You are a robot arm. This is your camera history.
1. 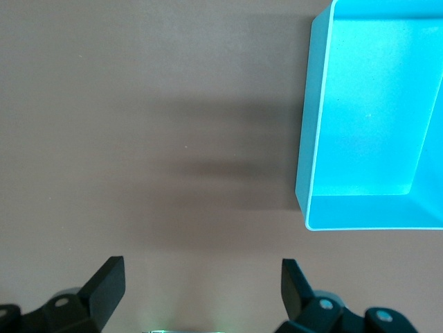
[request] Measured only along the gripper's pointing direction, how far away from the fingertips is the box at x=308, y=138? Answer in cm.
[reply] approx. 25.2 cm
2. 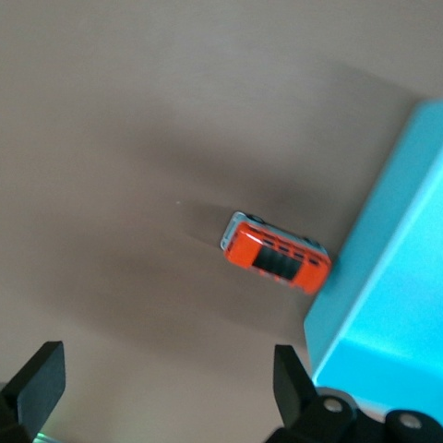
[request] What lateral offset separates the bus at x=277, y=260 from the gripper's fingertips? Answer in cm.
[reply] right by 10.0 cm
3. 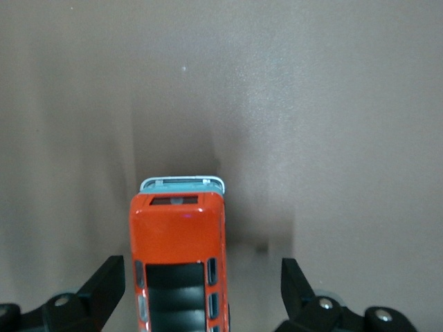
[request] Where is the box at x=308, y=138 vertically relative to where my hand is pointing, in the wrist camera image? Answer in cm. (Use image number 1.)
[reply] up by 7.4 cm
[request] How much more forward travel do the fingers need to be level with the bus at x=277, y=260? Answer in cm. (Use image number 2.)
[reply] approx. 21.7 cm
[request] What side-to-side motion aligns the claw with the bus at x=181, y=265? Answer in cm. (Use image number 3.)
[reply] left by 0.9 cm
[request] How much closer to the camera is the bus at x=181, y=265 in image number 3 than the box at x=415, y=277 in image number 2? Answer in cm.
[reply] 30.7 cm
